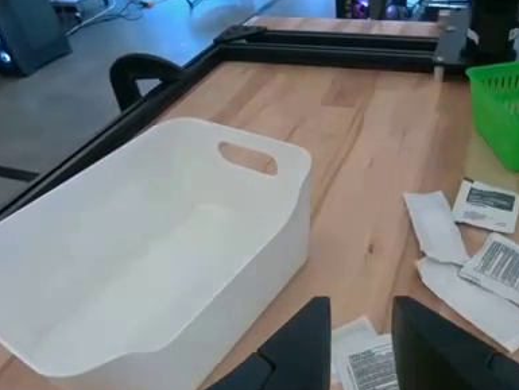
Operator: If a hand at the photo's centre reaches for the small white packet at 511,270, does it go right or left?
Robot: right
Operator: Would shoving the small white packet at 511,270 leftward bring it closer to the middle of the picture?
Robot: yes
